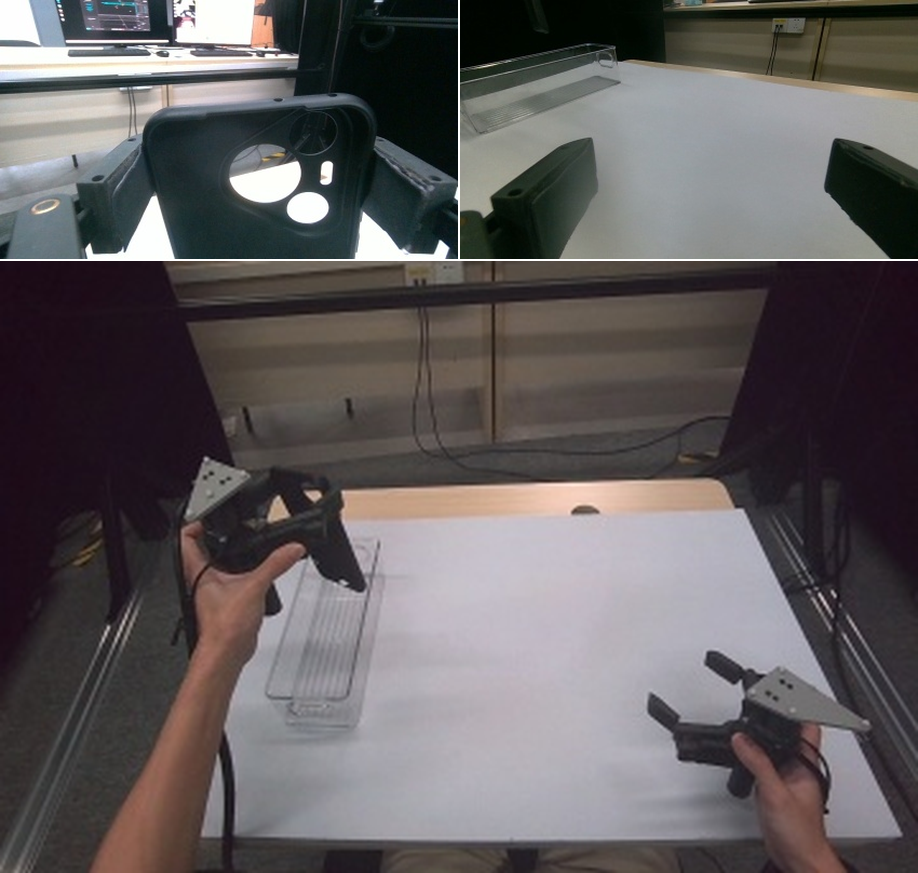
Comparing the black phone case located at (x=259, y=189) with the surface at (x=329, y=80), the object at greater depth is the surface at (x=329, y=80).
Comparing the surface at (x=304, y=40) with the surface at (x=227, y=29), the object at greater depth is the surface at (x=227, y=29).
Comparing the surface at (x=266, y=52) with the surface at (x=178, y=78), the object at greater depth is the surface at (x=266, y=52).
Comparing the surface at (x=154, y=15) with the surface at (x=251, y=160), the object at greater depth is the surface at (x=251, y=160).
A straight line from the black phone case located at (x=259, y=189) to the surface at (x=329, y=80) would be 119cm long.
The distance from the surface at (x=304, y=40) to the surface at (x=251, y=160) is 95cm.
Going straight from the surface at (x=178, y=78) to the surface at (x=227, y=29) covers 94cm.
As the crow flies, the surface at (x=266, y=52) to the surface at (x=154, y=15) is 91cm.
